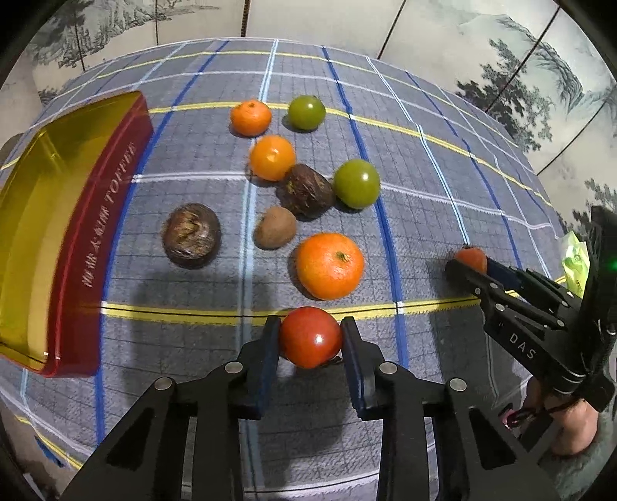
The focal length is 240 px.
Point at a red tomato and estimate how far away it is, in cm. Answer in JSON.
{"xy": [311, 337], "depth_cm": 10.4}
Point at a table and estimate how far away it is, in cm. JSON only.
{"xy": [444, 116], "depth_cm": 32.8}
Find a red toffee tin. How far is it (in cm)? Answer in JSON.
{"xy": [112, 231], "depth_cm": 12.8}
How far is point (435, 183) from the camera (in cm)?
22.4
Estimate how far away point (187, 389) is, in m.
0.07
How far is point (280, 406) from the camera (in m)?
0.12
